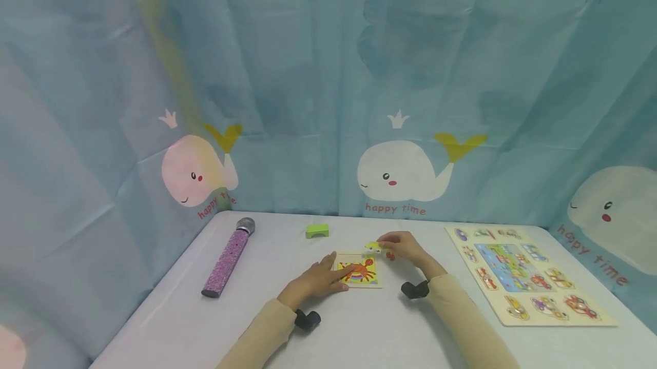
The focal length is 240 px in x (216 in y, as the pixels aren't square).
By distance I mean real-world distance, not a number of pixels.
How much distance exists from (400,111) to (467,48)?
0.573 ft

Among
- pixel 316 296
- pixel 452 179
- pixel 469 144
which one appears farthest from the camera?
pixel 452 179

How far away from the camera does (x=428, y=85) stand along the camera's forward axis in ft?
1.69

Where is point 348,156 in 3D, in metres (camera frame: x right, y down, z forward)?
(0.035, -0.083, 0.634)

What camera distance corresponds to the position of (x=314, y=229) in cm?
66.8

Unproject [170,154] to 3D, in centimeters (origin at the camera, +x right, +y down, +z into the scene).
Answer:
(-39.2, -8.0, 56.9)

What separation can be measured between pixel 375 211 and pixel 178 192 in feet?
1.78

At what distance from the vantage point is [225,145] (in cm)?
63.3

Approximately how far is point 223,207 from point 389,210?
534 mm

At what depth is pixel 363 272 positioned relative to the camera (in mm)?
563

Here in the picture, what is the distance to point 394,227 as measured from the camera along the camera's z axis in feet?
2.34

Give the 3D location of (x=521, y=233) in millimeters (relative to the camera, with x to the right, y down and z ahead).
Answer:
(545, 159, 697)

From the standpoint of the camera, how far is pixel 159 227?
0.53 m

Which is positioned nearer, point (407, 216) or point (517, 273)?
point (517, 273)

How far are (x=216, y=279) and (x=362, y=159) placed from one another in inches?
18.12

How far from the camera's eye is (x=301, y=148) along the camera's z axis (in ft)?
2.06

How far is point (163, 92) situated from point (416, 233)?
0.74 metres

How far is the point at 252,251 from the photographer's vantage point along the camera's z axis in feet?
1.99

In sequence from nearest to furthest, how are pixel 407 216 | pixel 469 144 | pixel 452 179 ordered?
pixel 469 144
pixel 452 179
pixel 407 216

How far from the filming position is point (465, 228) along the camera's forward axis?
0.70m

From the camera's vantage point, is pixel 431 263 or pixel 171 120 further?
pixel 171 120

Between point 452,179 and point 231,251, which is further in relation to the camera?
point 452,179

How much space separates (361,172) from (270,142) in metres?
0.26
